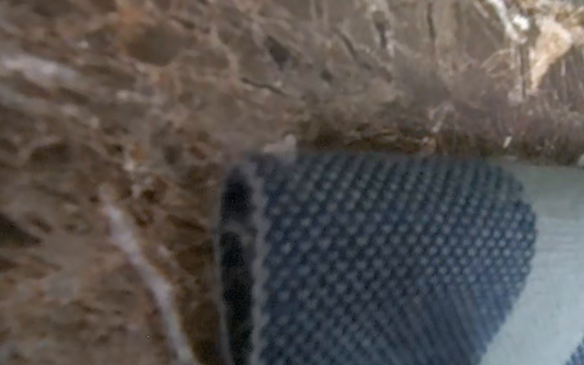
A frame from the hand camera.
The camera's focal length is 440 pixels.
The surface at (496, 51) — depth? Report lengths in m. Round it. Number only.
0.09
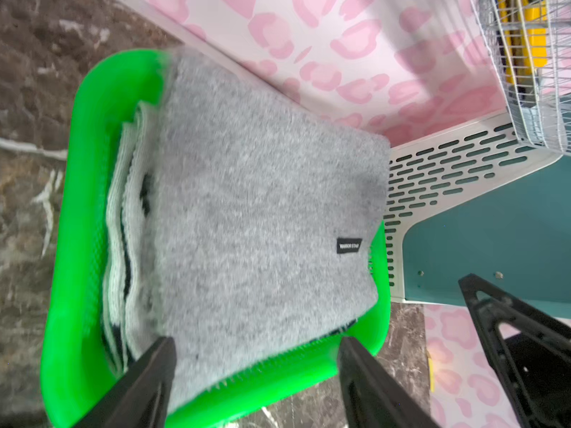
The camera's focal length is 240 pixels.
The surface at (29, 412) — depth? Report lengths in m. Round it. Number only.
0.16
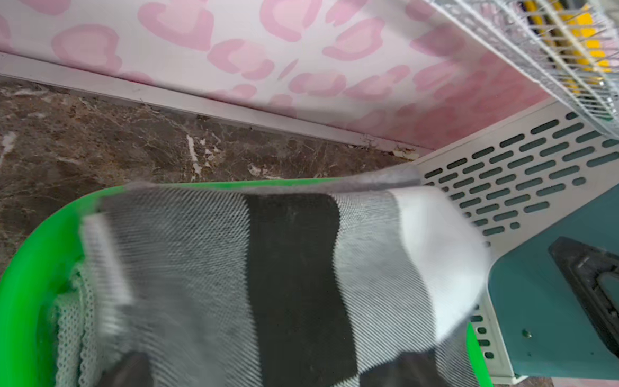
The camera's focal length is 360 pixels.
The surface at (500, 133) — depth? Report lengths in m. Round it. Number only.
0.43
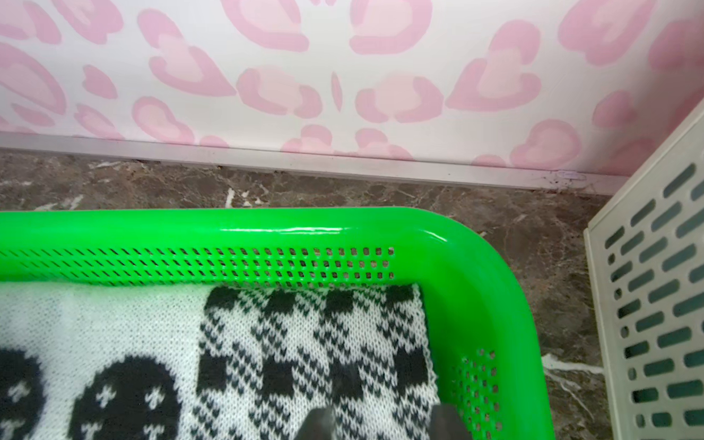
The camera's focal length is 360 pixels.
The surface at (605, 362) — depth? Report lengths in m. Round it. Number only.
0.24
